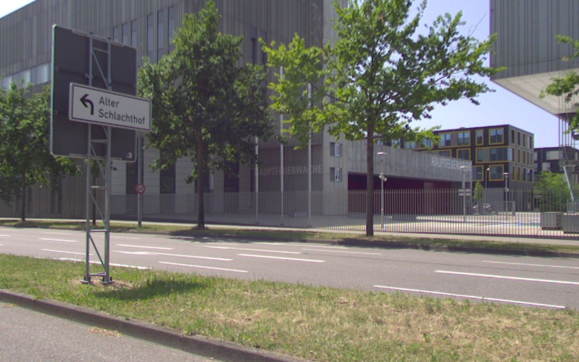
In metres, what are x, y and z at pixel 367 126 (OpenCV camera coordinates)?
(3.18, -2.14, 21.84)

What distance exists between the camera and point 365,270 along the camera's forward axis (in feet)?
39.3

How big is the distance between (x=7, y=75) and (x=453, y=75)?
5264cm

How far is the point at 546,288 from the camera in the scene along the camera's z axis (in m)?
9.41

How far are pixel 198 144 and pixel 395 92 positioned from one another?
1182cm

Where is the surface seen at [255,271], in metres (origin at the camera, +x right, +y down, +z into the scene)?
(-0.75, 1.93, 11.57)

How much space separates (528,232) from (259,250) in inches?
613

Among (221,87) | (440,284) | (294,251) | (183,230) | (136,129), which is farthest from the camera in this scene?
(183,230)

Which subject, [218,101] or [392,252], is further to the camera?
[218,101]

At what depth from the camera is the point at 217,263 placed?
1333cm

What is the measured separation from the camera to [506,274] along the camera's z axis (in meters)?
11.4

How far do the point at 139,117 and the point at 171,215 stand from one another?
103ft

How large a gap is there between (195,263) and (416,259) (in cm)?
608

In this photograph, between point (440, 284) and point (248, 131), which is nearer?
point (440, 284)

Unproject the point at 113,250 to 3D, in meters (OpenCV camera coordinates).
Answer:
(-5.87, 2.24, 17.40)

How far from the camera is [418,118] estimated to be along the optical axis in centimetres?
1839

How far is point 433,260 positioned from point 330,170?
39875 millimetres

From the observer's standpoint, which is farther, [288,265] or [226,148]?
[226,148]

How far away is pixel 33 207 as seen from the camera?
2072 inches

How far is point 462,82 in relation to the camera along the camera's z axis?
2147cm

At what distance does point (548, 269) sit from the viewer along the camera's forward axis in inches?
505

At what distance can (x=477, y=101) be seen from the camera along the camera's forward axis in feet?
70.5

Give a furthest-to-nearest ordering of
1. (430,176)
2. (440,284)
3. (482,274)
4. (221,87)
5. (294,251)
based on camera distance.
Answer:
(430,176), (221,87), (294,251), (482,274), (440,284)
